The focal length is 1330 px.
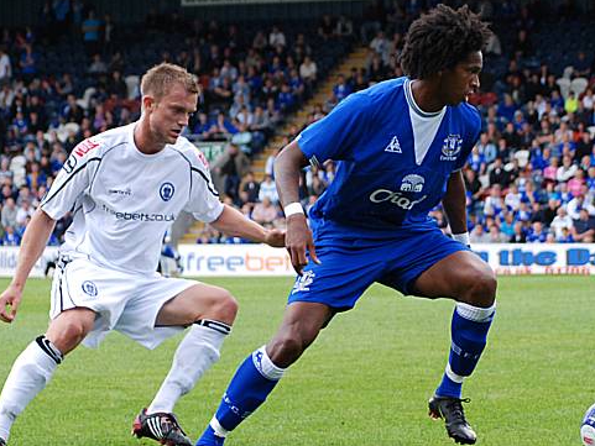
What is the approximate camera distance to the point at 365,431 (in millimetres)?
7727

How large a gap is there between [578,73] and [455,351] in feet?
91.6

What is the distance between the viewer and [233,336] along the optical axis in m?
14.4

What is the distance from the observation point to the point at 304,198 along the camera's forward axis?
1199 inches

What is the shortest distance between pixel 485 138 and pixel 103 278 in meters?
25.1

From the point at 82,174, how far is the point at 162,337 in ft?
3.31

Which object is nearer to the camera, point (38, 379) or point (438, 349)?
point (38, 379)

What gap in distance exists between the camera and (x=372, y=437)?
7473mm

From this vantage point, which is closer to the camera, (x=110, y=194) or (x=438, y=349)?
(x=110, y=194)

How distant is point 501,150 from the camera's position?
31193 mm

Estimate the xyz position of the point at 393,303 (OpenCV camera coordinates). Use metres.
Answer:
(1.43, 1.19, 19.71)

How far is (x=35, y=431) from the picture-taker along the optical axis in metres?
7.86

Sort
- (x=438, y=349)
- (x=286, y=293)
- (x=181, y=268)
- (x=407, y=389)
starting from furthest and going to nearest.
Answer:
(x=181, y=268) → (x=286, y=293) → (x=438, y=349) → (x=407, y=389)

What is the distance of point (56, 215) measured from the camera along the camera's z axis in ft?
23.3

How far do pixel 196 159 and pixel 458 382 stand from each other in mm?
1914

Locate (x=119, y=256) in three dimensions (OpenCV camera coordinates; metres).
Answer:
(-0.97, 0.18, 7.32)

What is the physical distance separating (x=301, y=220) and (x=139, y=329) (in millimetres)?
1607

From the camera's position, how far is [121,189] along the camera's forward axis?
7.25 metres

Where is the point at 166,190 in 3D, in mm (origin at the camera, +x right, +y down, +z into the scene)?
(-721, -177, 7362)

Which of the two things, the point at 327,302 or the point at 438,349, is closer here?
the point at 327,302

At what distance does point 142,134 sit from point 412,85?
1.54 meters

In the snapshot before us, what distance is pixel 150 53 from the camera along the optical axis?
41.1 m

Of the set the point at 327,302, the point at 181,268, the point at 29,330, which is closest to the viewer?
the point at 327,302
